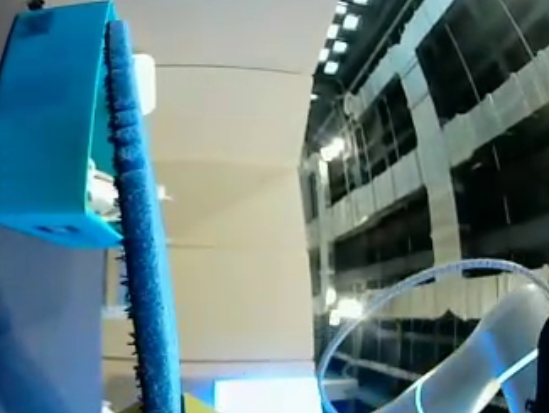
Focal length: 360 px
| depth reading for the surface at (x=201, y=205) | 9 ft. |
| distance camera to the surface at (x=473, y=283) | 13 ft. |
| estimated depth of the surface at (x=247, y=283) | 8 ft. |
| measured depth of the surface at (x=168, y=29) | 7 ft. |
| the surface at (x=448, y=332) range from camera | 14 ft. |
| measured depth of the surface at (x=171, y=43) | 7 ft. |
